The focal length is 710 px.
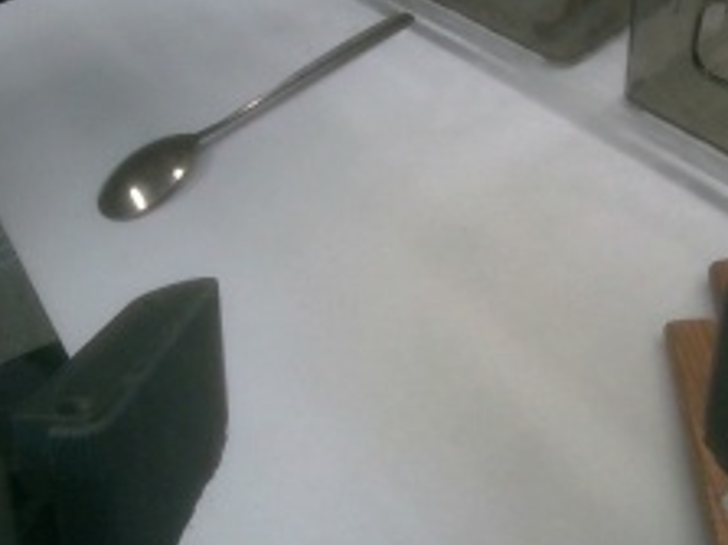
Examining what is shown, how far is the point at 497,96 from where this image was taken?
315 millimetres

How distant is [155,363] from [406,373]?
6.36 inches

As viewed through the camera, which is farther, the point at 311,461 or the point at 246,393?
the point at 246,393

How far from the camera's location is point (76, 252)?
29.7 centimetres

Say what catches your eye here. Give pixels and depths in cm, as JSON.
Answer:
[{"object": "metal spoon", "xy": [200, 141], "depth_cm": 32.7}]

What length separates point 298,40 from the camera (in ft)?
1.223

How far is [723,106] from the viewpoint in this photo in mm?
253

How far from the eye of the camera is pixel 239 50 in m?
0.376

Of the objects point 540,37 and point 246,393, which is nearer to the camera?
point 246,393

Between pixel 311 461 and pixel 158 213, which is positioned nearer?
pixel 311 461

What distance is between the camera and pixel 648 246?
9.71 inches

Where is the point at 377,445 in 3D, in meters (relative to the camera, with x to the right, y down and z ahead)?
(0.004, 0.053, 0.217)

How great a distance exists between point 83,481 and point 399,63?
30.7 cm

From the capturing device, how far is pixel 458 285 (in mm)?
251

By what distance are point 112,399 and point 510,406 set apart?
16.6cm

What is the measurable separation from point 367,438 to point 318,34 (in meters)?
0.235

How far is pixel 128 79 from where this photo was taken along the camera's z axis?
37.5 cm

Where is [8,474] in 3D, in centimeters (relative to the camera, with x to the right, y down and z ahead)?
(-3.1, 1.8, 6.4)
